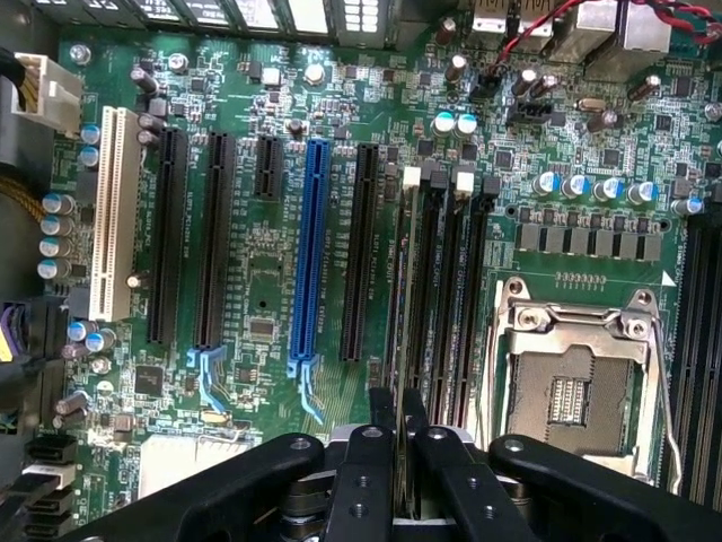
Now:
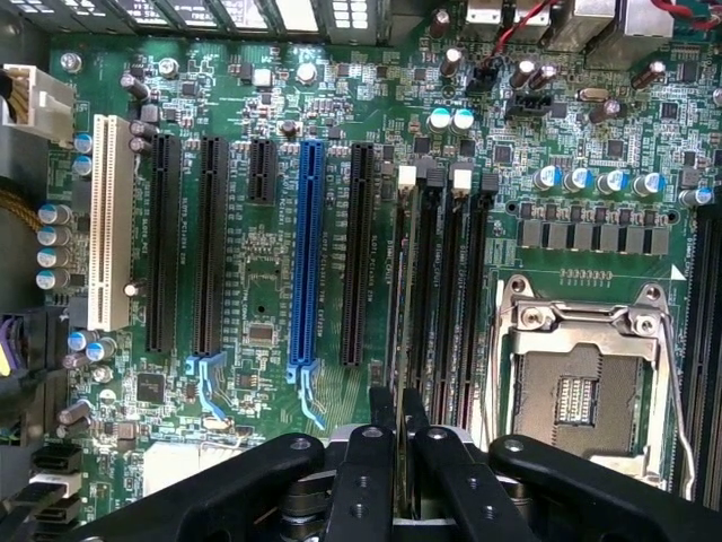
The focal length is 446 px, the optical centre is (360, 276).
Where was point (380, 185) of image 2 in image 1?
[384, 186]
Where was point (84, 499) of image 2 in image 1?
[77, 491]
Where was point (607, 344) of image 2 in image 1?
[599, 347]
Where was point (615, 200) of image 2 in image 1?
[610, 207]
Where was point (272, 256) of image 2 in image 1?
[275, 252]
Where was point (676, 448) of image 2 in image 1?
[663, 450]
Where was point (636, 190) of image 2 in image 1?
[631, 198]
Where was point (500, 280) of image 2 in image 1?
[498, 281]
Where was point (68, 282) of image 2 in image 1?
[69, 273]
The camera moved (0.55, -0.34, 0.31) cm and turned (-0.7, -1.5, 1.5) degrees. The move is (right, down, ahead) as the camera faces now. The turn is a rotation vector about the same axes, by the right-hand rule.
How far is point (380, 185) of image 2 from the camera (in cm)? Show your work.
In image 1: (384, 186)
Lens distortion: small
Corrected for the turn = (384, 186) rotated by (0.7, 1.5, -1.5) degrees = (393, 179)
Parallax in x = 393 - 380 = 13 px
Pixels from centre = 393 - 360 = 33 px
Depth = (focal length * move right - pixels from centre * move ahead) / parallax = (446 * 0.55 - 33 * 0.31) / 13 = (245.3 - 10.23) / 13 = 235.07 / 13 = 18.1 cm
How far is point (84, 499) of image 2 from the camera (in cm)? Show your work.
In image 1: (77, 491)
Lens distortion: small
Corrected for the turn = (77, 491) rotated by (0.7, 1.5, -1.5) degrees = (100, 488)
Parallax in x = 100 - 84 = 16 px
Pixels from centre = 100 - 360 = -260 px
Depth = (focal length * move right - pixels from centre * move ahead) / parallax = (446 * 0.55 - (-260) * 0.31) / 16 = (245.3 - (-80.6)) / 16 = 325.9 / 16 = 20.4 cm
